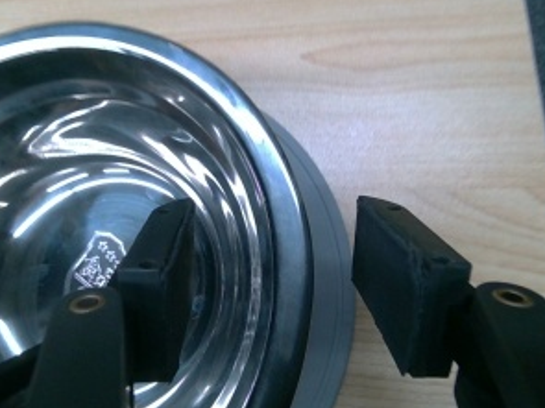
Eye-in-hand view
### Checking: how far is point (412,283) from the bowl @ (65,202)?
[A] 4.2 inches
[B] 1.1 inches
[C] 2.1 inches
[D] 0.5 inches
A

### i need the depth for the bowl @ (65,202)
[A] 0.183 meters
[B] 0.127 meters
B

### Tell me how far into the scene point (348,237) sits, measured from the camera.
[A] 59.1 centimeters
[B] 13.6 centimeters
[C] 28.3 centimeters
B

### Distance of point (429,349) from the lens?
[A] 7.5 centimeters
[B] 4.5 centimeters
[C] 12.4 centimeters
A

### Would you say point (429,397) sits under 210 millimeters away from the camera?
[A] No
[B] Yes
B

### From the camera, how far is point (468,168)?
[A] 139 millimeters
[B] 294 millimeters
A

